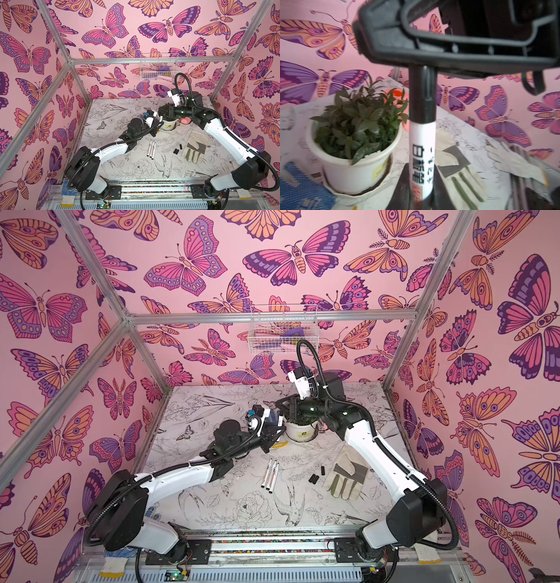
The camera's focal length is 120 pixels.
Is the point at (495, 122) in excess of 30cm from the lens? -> Yes.
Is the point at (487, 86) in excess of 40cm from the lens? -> Yes.
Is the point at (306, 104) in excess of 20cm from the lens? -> Yes.
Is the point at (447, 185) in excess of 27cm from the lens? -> Yes.
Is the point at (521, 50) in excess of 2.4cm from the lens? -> Yes.
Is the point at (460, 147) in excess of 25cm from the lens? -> Yes.
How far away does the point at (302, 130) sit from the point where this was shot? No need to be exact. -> Approximately 35cm.
